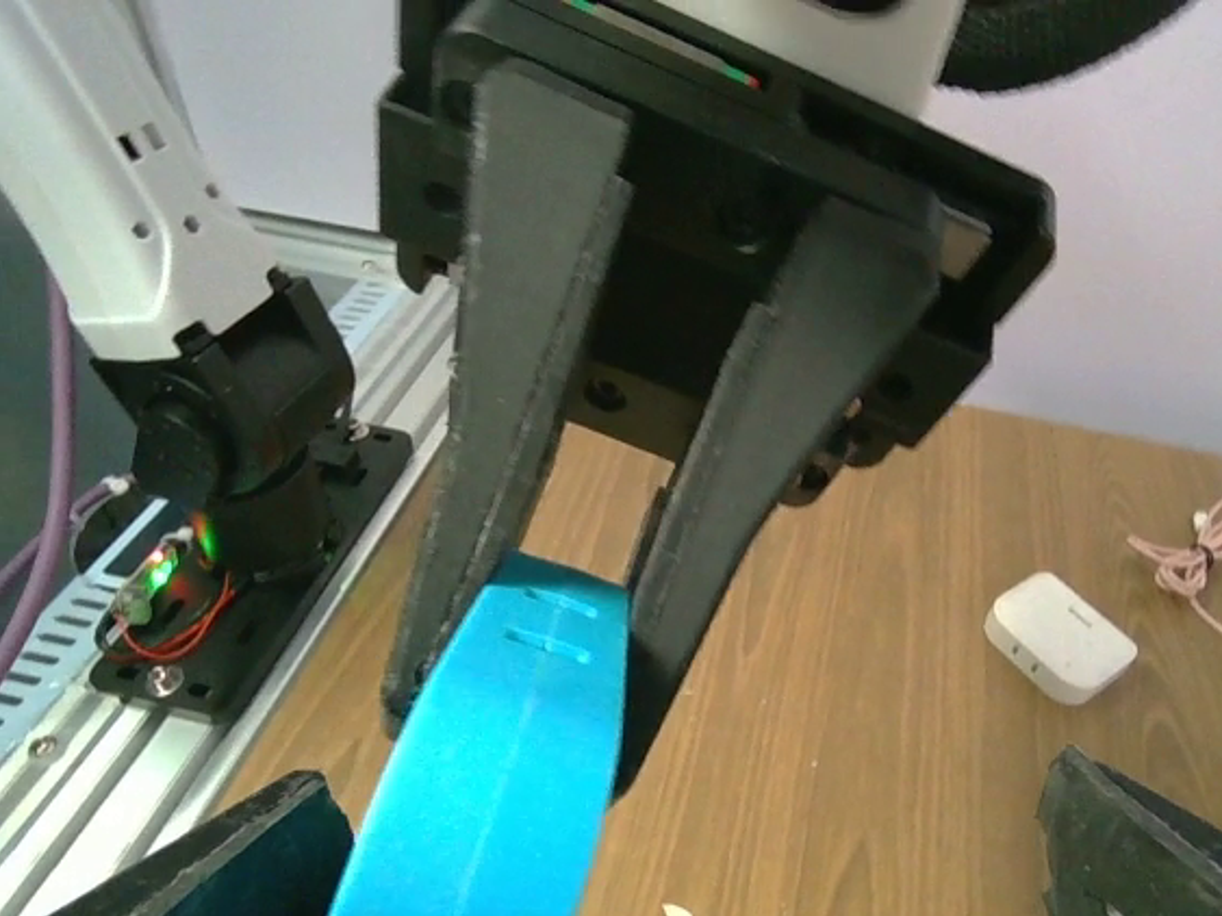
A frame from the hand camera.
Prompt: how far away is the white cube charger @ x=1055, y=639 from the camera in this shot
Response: ~42.8cm

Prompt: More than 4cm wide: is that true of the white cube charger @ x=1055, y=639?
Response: yes

